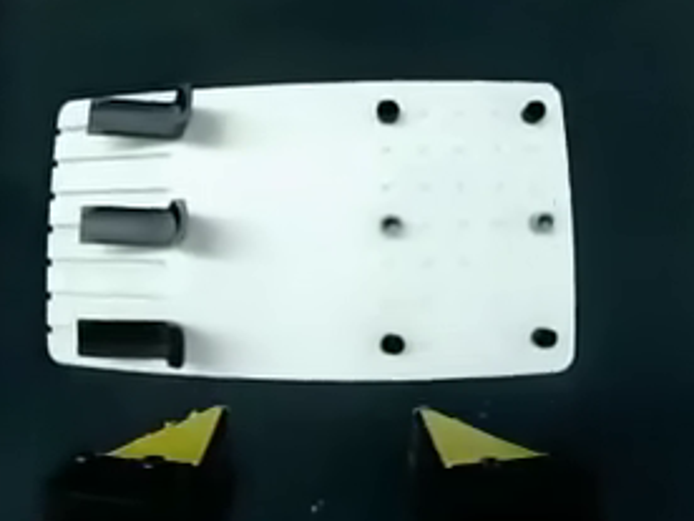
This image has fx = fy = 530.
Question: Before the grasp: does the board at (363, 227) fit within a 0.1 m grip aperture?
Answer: no

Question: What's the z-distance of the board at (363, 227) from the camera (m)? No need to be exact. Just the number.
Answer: 0.27

